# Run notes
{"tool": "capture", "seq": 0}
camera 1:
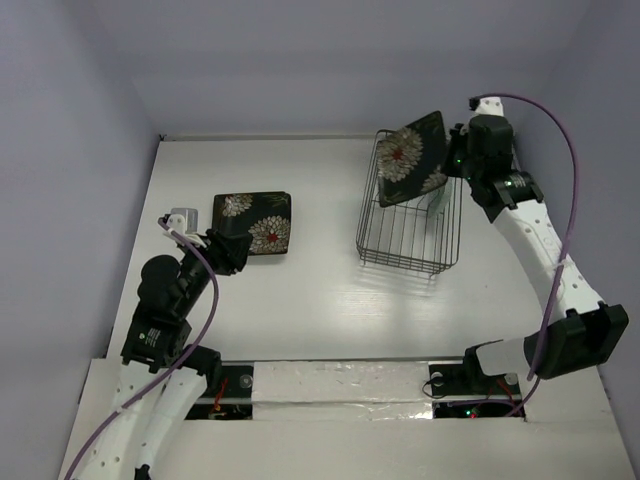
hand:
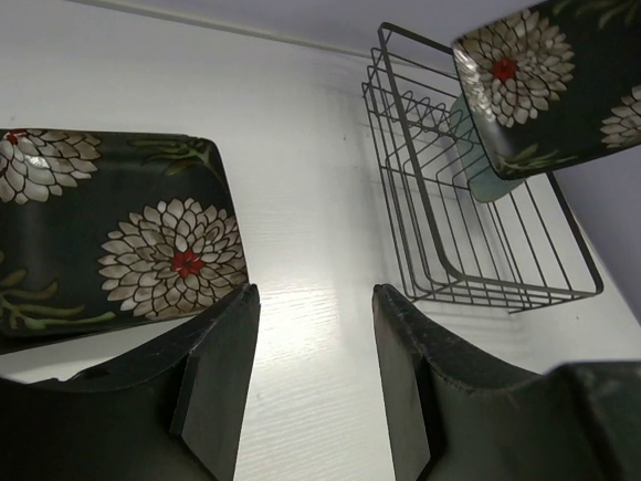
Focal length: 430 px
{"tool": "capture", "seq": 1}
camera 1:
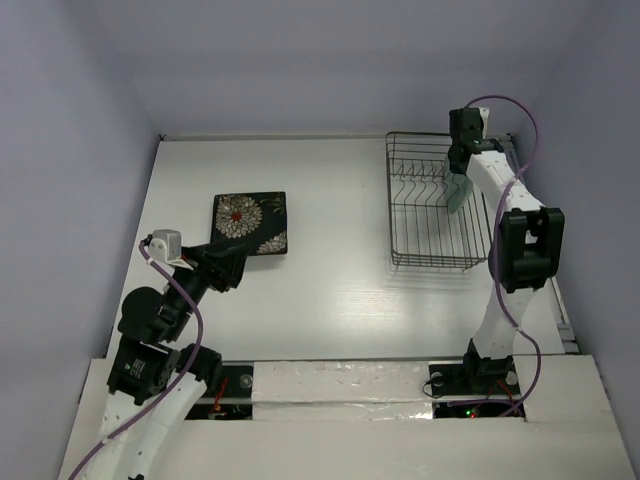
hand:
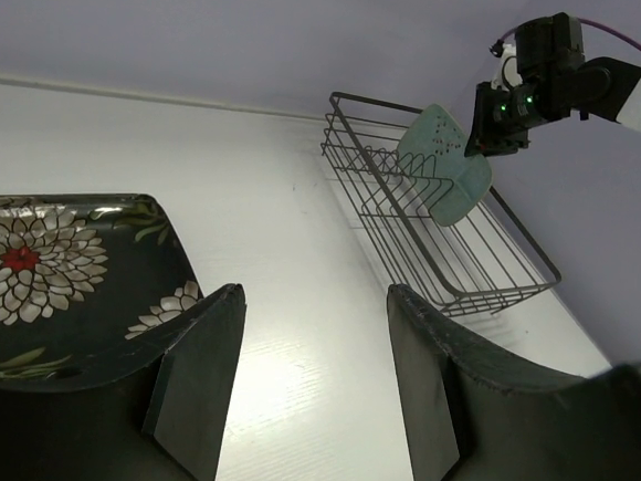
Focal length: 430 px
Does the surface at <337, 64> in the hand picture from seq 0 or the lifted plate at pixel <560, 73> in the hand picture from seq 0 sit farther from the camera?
The surface at <337, 64> in the hand picture from seq 0, by depth.
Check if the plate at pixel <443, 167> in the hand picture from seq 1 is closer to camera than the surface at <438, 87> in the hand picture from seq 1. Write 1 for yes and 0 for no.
1
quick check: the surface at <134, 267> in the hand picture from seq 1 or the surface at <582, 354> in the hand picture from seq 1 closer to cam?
The surface at <134, 267> in the hand picture from seq 1 is in front.
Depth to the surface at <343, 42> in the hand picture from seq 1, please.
It's about 0.768 m away.
